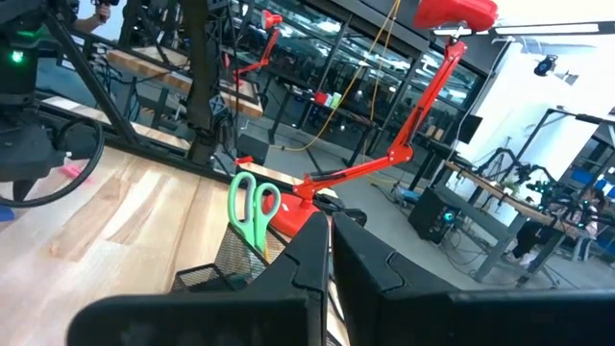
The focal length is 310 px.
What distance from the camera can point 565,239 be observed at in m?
3.101

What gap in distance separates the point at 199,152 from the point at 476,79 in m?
4.851

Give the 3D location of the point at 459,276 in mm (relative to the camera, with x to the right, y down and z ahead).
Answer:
(1450, 999, 2940)

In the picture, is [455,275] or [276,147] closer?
[455,275]

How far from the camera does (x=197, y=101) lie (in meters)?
0.595

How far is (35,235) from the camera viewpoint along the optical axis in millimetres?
358

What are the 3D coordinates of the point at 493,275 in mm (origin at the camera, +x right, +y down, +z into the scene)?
(1951, 1092, 3237)

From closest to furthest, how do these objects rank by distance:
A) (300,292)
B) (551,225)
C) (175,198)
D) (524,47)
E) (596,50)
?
(300,292)
(175,198)
(551,225)
(596,50)
(524,47)

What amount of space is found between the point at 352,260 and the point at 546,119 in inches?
186.93

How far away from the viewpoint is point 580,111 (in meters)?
3.652

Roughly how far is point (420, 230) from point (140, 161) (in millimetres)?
3361

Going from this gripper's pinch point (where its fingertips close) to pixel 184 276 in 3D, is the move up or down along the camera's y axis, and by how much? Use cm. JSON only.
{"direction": "down", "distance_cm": 11.3}

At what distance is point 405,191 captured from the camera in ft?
14.183

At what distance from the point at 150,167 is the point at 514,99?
4788 mm

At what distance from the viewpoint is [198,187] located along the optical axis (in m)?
0.618

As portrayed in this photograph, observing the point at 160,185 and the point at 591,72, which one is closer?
the point at 160,185

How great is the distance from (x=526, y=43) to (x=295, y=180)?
472.0 cm

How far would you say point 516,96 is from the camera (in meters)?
4.131

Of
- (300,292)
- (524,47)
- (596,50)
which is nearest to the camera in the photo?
(300,292)

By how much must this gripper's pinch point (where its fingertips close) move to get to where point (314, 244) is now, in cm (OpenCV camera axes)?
(-0.9, 0.0, -3.1)

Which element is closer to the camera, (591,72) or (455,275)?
(455,275)

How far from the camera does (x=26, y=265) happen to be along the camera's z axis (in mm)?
322

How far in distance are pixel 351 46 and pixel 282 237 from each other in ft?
13.234

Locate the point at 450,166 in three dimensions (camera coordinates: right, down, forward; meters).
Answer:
(1.685, -0.049, 3.660)

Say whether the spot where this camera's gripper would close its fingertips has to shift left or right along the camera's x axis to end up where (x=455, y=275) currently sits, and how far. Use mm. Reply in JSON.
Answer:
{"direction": "right", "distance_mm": 1399}

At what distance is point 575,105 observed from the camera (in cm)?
370.0

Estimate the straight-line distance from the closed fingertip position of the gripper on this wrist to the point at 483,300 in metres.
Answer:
0.073
